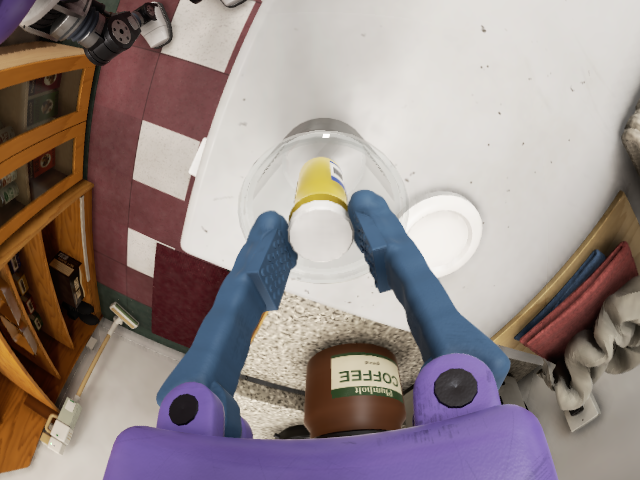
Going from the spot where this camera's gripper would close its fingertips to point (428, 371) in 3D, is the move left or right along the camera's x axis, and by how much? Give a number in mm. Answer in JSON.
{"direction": "right", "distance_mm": 22}

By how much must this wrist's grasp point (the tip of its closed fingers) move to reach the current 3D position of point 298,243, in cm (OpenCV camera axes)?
(-1.0, 0.7, -0.6)

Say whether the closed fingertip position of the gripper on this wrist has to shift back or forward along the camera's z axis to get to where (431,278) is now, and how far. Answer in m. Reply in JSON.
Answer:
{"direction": "back", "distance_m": 0.056}

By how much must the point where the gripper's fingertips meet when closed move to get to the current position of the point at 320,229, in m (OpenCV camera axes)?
(-0.001, 0.001, -0.010)

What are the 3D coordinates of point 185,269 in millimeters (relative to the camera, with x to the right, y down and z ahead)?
(-740, 162, 1475)

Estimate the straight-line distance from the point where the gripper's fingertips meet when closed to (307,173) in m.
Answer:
0.041

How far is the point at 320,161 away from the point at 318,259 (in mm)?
67

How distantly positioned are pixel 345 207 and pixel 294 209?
0.077ft

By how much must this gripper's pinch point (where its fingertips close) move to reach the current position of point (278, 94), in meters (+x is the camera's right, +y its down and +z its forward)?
(-0.030, -0.098, 0.051)

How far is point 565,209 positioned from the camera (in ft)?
0.754

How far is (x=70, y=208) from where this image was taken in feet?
3.731

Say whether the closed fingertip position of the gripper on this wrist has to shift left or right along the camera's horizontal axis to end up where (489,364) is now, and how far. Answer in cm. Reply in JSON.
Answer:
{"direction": "right", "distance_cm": 3.7}

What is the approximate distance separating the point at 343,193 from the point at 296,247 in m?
0.039

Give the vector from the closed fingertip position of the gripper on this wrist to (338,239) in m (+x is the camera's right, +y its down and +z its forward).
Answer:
(0.007, 0.005, -0.007)

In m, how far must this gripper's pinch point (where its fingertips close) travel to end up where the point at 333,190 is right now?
0.021

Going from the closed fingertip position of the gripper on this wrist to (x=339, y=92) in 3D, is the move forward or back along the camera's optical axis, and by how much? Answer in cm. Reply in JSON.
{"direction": "forward", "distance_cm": 5.0}

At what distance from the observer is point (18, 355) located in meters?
1.115

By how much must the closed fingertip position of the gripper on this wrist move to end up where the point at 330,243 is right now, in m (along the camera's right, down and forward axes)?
(0.004, 0.007, -0.006)

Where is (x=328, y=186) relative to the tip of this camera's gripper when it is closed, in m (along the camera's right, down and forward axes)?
(0.003, -0.021, 0.007)

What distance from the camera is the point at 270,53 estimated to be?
17.0cm
